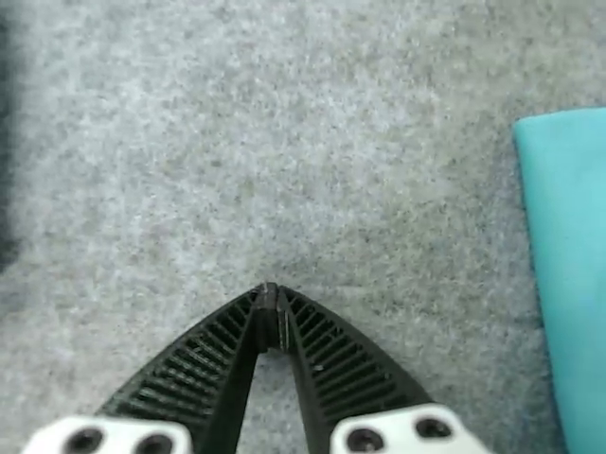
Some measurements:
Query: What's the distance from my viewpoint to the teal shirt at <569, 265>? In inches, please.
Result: 4.3 inches.
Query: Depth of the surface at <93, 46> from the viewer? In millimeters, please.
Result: 123 millimeters.
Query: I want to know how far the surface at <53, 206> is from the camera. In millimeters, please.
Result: 123 millimeters.
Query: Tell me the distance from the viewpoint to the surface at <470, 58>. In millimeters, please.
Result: 123 millimeters.
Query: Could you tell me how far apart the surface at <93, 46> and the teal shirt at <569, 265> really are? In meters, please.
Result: 0.141 meters.
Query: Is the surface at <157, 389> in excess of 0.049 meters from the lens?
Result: Yes.
